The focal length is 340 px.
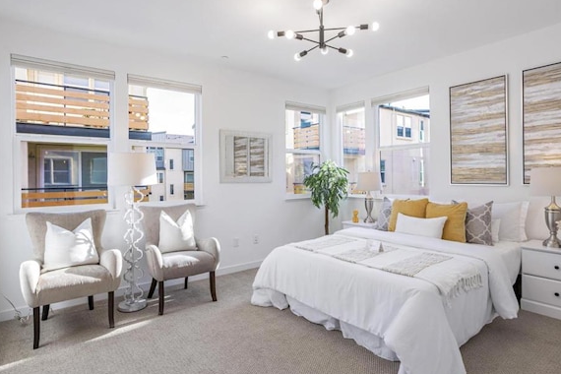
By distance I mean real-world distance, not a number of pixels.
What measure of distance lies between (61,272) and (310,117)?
4.08 metres

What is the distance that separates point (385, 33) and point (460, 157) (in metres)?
1.74

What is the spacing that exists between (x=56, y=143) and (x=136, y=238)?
1.27m

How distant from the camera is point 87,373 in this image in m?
2.21

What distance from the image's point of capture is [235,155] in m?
4.58

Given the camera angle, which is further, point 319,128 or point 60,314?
point 319,128

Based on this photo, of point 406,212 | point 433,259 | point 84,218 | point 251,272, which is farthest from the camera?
point 251,272

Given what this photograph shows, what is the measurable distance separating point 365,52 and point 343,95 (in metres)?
1.49

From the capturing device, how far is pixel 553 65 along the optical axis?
131 inches

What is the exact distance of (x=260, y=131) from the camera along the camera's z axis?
15.9 feet

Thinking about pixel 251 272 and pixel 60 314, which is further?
pixel 251 272

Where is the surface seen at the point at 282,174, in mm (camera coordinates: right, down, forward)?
(36, -186, 5110)

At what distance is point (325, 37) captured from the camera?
3558 mm

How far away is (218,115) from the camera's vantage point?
4438mm

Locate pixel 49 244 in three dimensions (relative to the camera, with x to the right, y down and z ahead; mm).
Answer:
(-1971, 492, 2868)

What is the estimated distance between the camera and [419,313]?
6.72 feet

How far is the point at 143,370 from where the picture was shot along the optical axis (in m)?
2.24

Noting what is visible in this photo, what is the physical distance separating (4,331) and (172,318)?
4.44 ft

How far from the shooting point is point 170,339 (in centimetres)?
267

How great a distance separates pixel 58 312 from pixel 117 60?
2.66 metres

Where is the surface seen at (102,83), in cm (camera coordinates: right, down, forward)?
(-195, -114, 370)

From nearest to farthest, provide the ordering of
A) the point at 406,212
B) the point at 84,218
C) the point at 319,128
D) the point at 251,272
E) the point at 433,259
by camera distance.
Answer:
1. the point at 433,259
2. the point at 84,218
3. the point at 406,212
4. the point at 251,272
5. the point at 319,128
